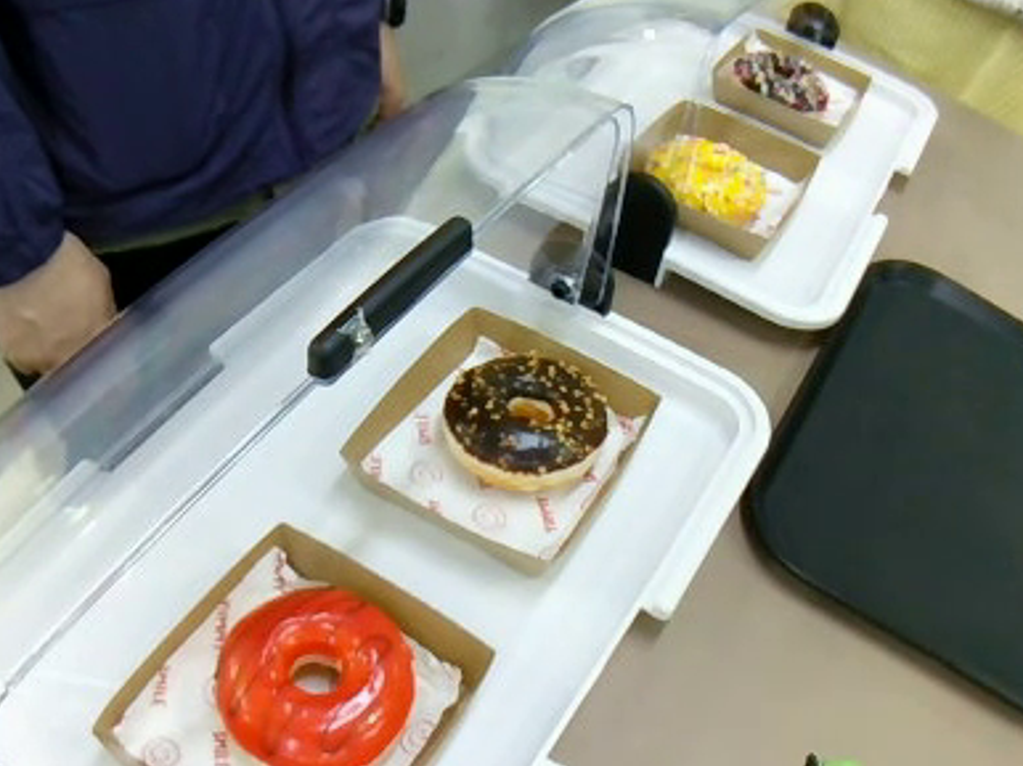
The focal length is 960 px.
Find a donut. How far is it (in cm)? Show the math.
Pixel: (300, 732)
Edge pixels: (215, 682), (412, 682)
Size in the image = 412 - 215 = 197 px
Physical size: about 8.9 cm
Depth = focal length * physical size / size in the image = 960 * 8.9 / 197 = 43.4 cm
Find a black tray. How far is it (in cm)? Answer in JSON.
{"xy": [950, 475], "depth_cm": 58.5}
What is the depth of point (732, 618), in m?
0.506
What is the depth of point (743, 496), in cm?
55.2
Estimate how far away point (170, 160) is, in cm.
61.3
